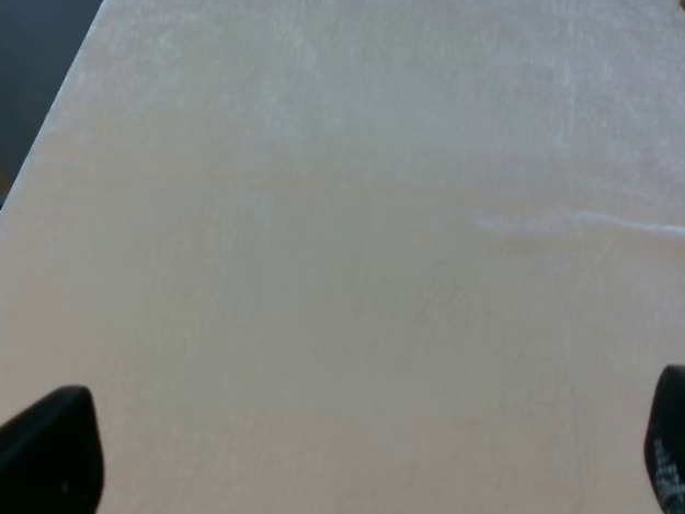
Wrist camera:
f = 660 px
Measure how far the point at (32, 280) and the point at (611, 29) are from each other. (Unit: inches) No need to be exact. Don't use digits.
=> Eighteen inches
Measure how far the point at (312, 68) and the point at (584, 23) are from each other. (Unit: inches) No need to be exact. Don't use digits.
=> Nine inches
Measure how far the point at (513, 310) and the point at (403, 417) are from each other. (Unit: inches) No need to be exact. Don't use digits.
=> Four inches
